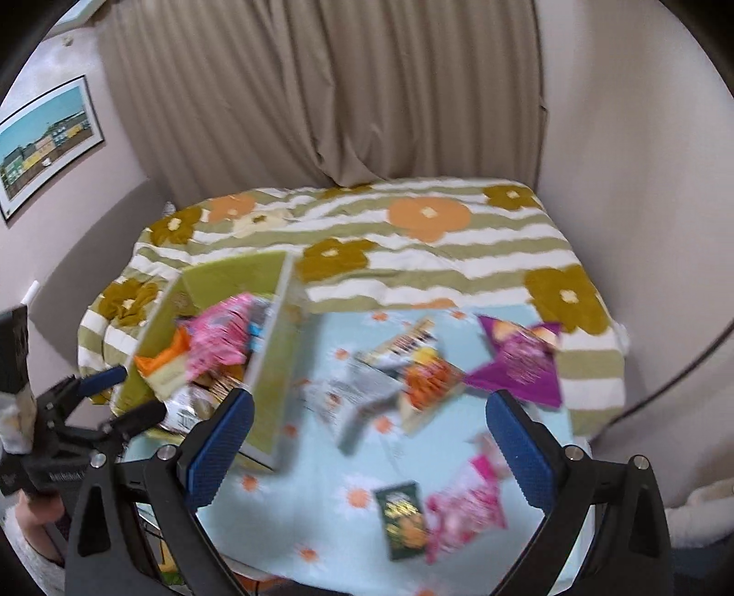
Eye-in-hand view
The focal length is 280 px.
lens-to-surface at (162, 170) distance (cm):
113
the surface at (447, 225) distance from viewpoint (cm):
88
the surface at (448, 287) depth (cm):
73
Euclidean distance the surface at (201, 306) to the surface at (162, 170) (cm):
133
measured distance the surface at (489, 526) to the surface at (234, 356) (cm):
35
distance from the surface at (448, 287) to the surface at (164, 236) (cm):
123
